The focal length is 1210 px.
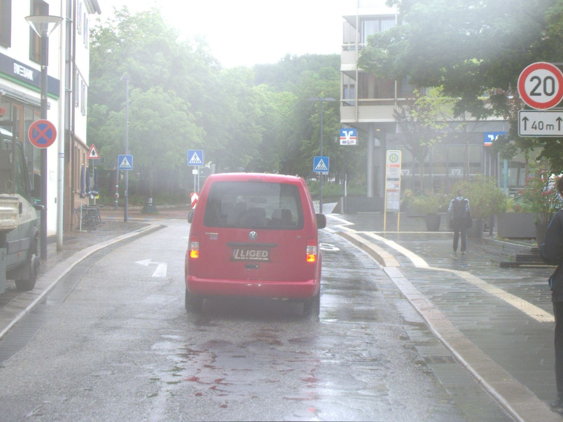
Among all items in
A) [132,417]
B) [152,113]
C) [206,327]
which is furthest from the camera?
[152,113]

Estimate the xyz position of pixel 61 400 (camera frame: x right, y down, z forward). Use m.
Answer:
(-1.62, 1.39, 8.87)

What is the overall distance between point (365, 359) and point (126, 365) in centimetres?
241

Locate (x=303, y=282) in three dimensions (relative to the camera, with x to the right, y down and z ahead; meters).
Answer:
(0.27, 0.85, 14.42)

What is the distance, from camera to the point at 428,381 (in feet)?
34.4

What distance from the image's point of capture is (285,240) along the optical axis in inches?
567

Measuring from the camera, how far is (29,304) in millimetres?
15475

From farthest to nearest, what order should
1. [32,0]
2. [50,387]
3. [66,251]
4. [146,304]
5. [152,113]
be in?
1. [152,113]
2. [32,0]
3. [66,251]
4. [146,304]
5. [50,387]

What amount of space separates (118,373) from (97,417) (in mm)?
2120

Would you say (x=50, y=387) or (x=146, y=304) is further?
(x=146, y=304)

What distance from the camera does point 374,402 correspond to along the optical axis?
30.1 ft

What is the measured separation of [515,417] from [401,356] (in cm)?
350

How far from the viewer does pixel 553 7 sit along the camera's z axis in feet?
65.1

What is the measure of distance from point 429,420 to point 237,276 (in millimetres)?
6156

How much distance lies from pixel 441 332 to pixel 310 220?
2.07 meters

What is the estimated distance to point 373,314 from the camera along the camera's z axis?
1424cm

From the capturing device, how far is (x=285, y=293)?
14.3 m

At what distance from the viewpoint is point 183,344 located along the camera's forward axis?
1253 cm

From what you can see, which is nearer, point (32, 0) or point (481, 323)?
point (481, 323)

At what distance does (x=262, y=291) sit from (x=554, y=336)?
21.6 feet

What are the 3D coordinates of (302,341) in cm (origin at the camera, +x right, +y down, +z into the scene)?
(25, 155, 1438)

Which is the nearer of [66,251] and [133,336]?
[133,336]

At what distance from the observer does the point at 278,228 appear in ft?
47.5
